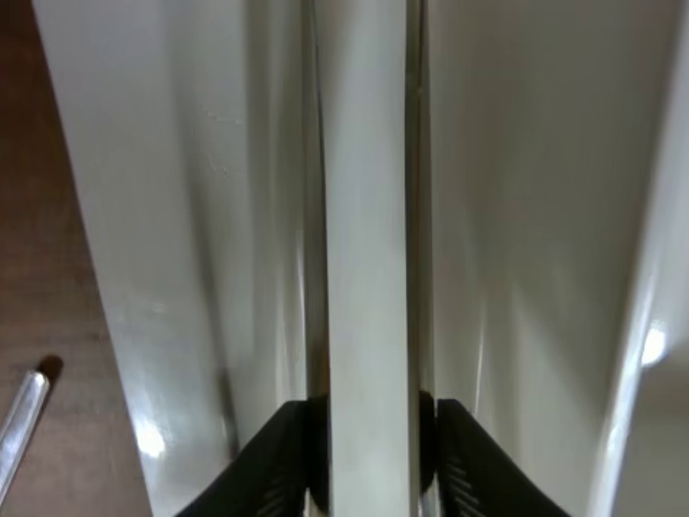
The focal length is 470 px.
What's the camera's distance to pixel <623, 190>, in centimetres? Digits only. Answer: 11.9
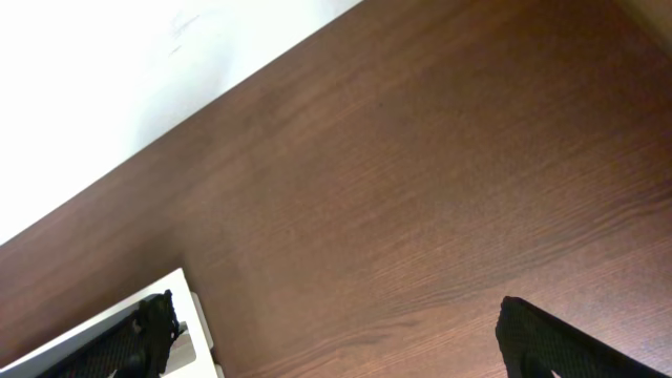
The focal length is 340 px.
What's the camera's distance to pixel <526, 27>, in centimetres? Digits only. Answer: 42.1
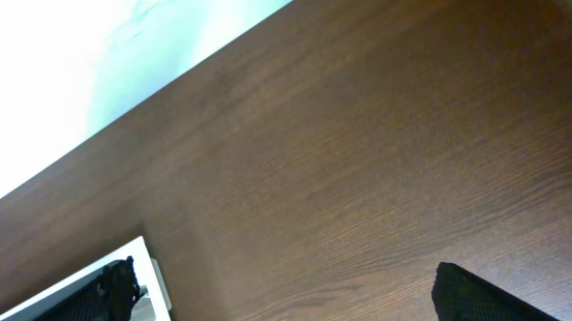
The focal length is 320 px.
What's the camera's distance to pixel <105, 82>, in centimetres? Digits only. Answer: 48.2
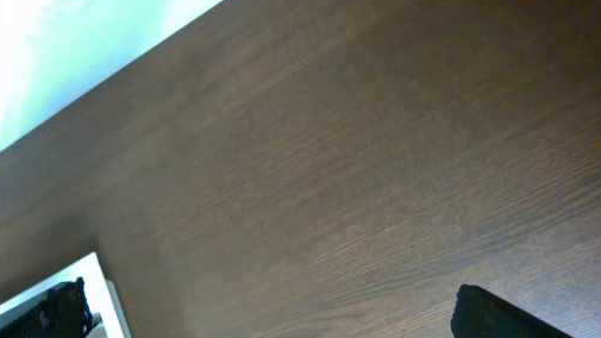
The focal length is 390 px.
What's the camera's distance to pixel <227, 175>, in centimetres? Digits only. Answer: 46.0
